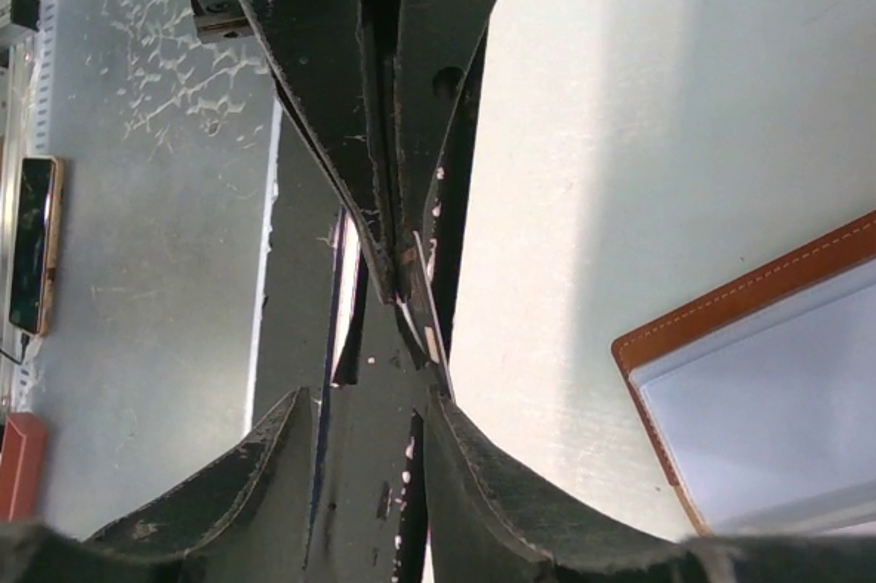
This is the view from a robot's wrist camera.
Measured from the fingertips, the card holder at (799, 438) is 15 centimeters away.
